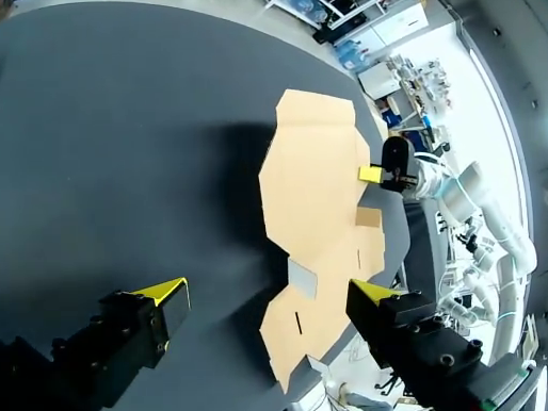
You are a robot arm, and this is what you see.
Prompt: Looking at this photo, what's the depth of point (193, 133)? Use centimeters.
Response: 24.8 centimeters

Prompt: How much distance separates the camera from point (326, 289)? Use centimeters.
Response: 33.1 centimeters

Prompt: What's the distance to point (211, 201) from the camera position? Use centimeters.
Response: 24.7 centimeters

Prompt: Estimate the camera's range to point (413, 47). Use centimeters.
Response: 301.8 centimeters

